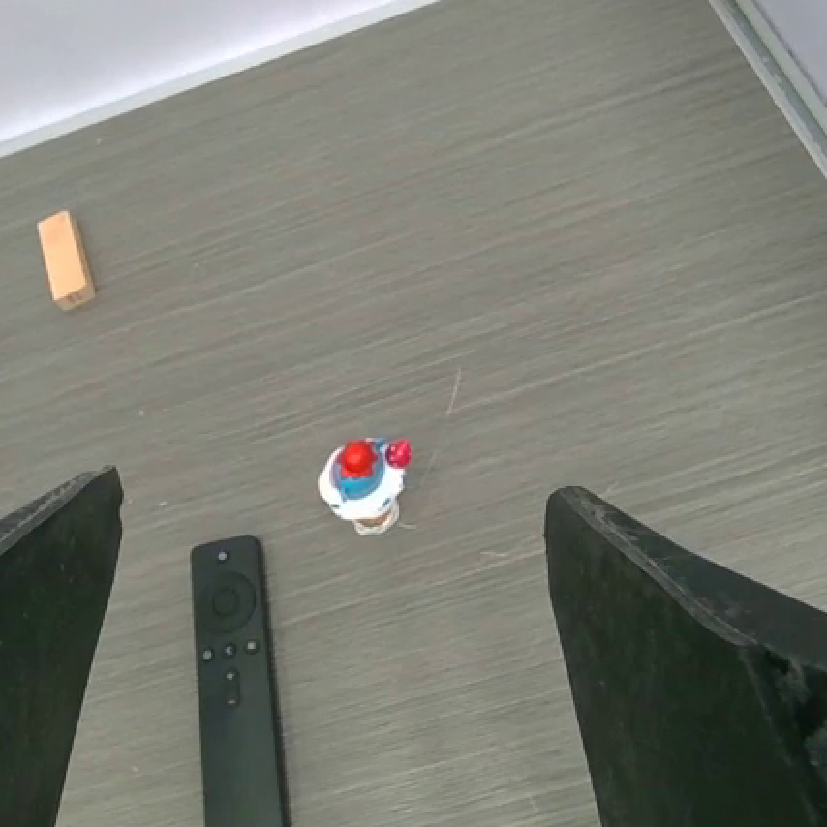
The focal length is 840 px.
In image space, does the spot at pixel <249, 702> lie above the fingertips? no
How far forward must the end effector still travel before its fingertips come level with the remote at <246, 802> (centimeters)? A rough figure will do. about 2 cm
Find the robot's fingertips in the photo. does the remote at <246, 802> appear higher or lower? lower
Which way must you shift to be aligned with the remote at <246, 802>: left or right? left
